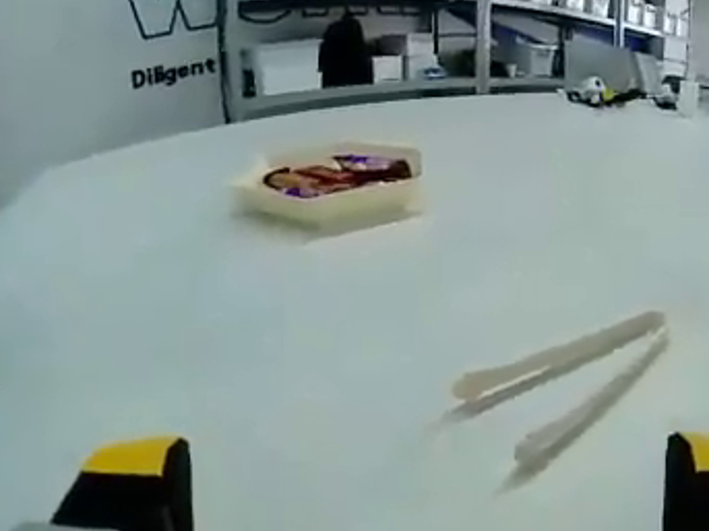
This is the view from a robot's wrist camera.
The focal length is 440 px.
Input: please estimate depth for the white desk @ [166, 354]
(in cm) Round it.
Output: 26cm
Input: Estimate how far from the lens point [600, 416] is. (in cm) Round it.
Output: 18cm
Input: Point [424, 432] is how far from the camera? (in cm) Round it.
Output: 19cm
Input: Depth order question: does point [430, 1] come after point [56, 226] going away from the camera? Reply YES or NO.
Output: YES
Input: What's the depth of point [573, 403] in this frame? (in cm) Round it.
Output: 19cm
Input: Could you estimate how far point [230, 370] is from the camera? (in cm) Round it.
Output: 24cm
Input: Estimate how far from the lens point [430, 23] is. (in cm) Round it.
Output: 262cm
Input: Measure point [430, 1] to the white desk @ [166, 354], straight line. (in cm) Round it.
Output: 281cm
